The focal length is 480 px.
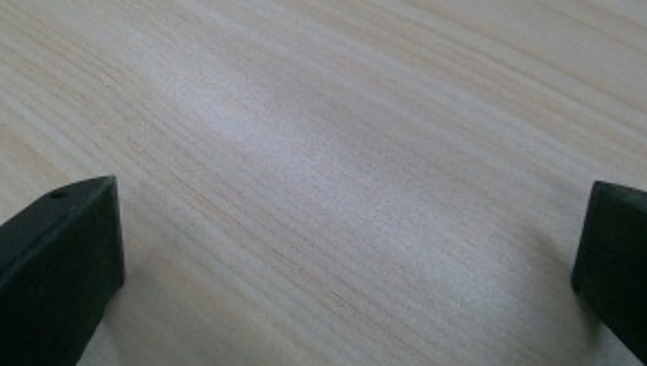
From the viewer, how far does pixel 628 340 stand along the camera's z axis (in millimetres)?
80

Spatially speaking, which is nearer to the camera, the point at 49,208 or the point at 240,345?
the point at 49,208

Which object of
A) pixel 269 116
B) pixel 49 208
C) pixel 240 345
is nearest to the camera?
pixel 49 208

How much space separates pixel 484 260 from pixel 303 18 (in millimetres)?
77

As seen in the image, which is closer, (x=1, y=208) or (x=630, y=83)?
(x=1, y=208)

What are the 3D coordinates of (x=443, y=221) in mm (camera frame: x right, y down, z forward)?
(26, 8, 105)

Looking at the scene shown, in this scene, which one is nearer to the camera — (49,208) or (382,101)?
(49,208)

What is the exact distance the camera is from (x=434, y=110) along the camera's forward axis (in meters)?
0.12

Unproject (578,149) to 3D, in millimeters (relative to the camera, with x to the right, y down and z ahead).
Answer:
(60, -8, 114)

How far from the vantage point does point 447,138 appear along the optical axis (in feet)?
0.38

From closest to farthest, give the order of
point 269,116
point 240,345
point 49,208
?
point 49,208, point 240,345, point 269,116

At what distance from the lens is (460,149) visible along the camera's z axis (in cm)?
11.3

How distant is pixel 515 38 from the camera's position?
0.13 meters

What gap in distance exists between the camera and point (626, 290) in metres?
0.08

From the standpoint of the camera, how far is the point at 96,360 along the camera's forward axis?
0.09 m

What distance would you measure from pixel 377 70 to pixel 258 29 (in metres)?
0.03

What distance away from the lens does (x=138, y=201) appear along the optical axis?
0.10 metres

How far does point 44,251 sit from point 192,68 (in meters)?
0.07

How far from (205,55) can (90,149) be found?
0.122 feet

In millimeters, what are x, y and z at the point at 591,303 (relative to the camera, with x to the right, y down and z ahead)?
(50, 22, 91)

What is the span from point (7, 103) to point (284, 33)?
0.07 meters

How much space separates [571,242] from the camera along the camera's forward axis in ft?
0.34
